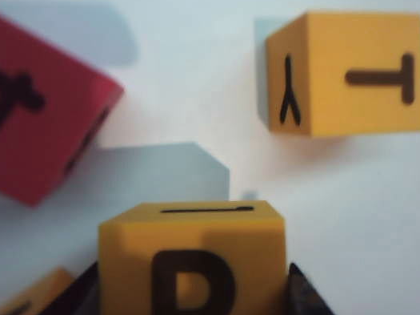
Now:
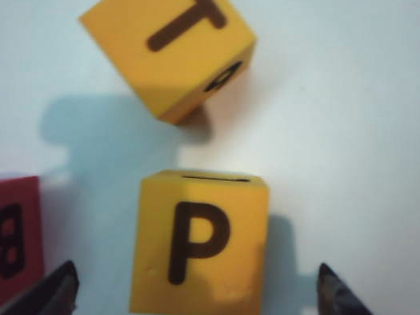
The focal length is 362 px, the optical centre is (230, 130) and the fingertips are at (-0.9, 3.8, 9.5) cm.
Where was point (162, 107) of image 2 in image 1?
[322, 135]
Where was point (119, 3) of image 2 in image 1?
[347, 25]
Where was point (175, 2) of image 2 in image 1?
[387, 58]
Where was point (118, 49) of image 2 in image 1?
[321, 61]
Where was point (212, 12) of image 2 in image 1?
[407, 86]
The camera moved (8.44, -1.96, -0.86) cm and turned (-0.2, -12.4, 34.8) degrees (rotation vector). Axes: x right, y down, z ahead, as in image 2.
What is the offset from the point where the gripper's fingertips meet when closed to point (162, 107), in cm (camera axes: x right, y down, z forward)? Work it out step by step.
In image 1: (322, 135)
Lens distortion: small
Corrected for the turn = (322, 135) rotated by (0.2, 12.4, -34.8) degrees = (391, 52)
Shift in x = 391 - 162 = 229 px
Pixels from centre = 391 - 230 = 161 px
Depth = (focal length × move right - pixels from centre × move ahead) / shift = (362 × 8.44 - 161 × (-0.86)) / 229 = (3055.28 - (-138.46)) / 229 = 3193.74 / 229 = 13.9 cm
Right of the camera = (x - centre x) × depth / focal length = (162 - 230) × 13.9 / 362 = -2.6 cm
Down from the camera = (y - centre y) × depth / focal length = (107 - 130) × 13.9 / 362 = -0.9 cm
From the fingertips = (right, down, depth) - fingertips = (-2.6, -0.9, 13.9) - (-0.9, 3.8, 9.5) = (-1.7, -4.7, 4.4) cm
Is that point where the fingertips would close? no
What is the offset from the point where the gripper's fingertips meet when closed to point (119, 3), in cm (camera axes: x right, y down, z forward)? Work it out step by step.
In image 1: (347, 25)
Lens distortion: small
Corrected for the turn = (347, 25) rotated by (0.2, 12.4, -34.8) degrees = (345, -60)
Shift in x = 345 - 119 = 226 px
Pixels from centre = 345 - 230 = 115 px
Depth = (focal length × move right - pixels from centre × move ahead) / shift = (362 × 8.44 - 115 × (-0.86)) / 226 = (3055.28 - (-98.9)) / 226 = 3154.18 / 226 = 14.0 cm
Right of the camera = (x - centre x) × depth / focal length = (119 - 230) × 14.0 / 362 = -4.3 cm
Down from the camera = (y - centre y) × depth / focal length = (3 - 130) × 14.0 / 362 = -4.9 cm
From the fingertips = (right, down, depth) - fingertips = (-4.3, -4.9, 14.0) - (-0.9, 3.8, 9.5) = (-3.4, -8.7, 4.5) cm
Is that point where the fingertips would close? no
